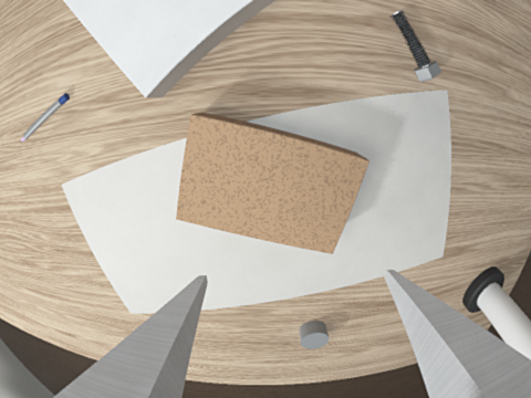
To get my fingers lined up with the box at x=267, y=182, which way and how far do I move sideways?
Left by 1.5 cm
Would the bolt at x=416, y=49 remain out ahead of the end effector after it moves 7 cm forward? Reply YES or NO.
YES
What's the horizontal offset of the bolt at x=416, y=49 from the tool tip in this view?
Right by 12.0 cm
Tell me how much farther the gripper must advance to line up with the cylinder at x=313, y=334.
12.8 cm
Work out how far left or right the cylinder at x=313, y=334 is from the claw.
Right by 4.4 cm
Relative to the fingertips, is pixel x=54, y=84 or pixel x=165, y=259 nearer?
Pixel x=165, y=259
How far is the pen at x=45, y=115 displaced sideways from the gripper fingers?
Left by 27.1 cm
How far across, left or right, is pixel x=58, y=281 from the jaws?
Left by 36.9 cm
